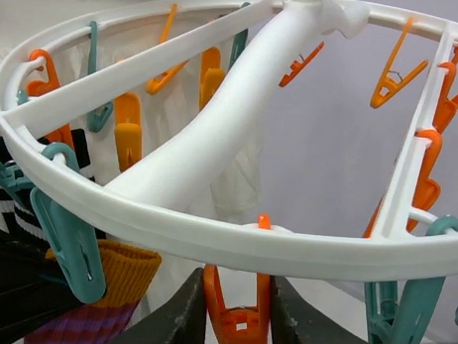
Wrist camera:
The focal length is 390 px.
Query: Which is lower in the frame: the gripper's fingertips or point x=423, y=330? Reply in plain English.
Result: Point x=423, y=330 is lower in the frame.
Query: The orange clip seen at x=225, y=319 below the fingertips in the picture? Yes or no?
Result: Yes.
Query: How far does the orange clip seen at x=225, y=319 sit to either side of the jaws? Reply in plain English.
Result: The side offset from the fingertips to the orange clip seen at x=225, y=319 works out to 0.4 cm left.
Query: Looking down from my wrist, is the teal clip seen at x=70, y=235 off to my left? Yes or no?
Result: Yes.
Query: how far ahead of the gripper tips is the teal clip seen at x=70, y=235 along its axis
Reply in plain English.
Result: In the pointing direction, the distance still to close between the jaws and the teal clip seen at x=70, y=235 is 2.7 cm.
